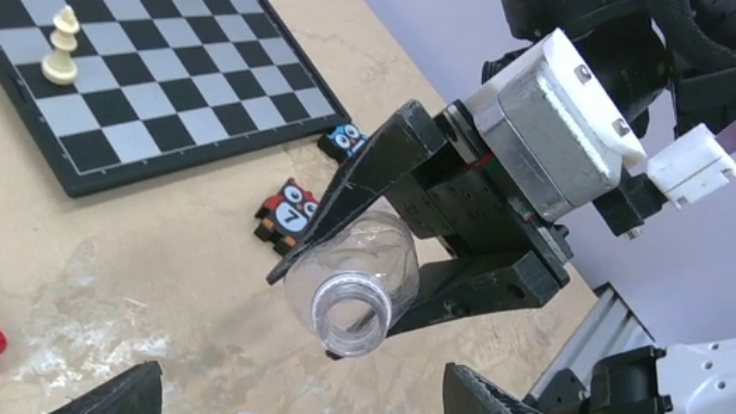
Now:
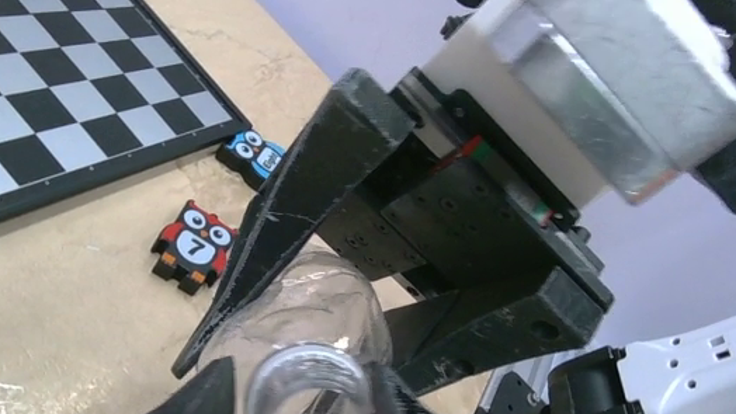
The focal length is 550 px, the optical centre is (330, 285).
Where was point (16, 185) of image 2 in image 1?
[159, 152]
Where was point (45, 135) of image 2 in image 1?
[184, 115]
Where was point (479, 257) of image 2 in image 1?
[490, 223]
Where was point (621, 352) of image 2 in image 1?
[662, 352]
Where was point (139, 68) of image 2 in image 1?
[262, 64]
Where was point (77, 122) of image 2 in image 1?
[209, 106]
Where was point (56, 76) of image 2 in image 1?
[197, 68]
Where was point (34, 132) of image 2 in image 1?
[176, 112]
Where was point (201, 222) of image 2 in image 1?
[298, 197]
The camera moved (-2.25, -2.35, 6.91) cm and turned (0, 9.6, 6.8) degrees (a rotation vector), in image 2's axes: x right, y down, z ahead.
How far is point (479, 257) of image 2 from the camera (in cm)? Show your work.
Match in image 1: (490, 223)
Lens distortion: small
Without the rotation = (490, 223) rotated by (0, -9.6, -6.8) degrees = (386, 212)
Shift in x = 386 - 479 = -93 px
Pixels from centre = 386 - 330 = 56 px
Depth = (focal length * move right - pixels from centre * move ahead) / shift = (550 * (-2.25) - 56 * 6.91) / (-93) = (-1237.5 - 386.96) / (-93) = -1624.46 / (-93) = 17.5 cm
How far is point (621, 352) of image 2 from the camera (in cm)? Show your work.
Match in image 1: (662, 352)
Lens distortion: small
Without the rotation = (662, 352) rotated by (0, -9.6, -6.8) degrees = (552, 315)
Shift in x = 552 - 621 = -69 px
Pixels from centre = 552 - 330 = 222 px
Depth = (focal length * move right - pixels from centre * move ahead) / shift = (550 * (-2.25) - 222 * 6.91) / (-69) = (-1237.5 - 1534.02) / (-69) = -2771.52 / (-69) = 40.2 cm
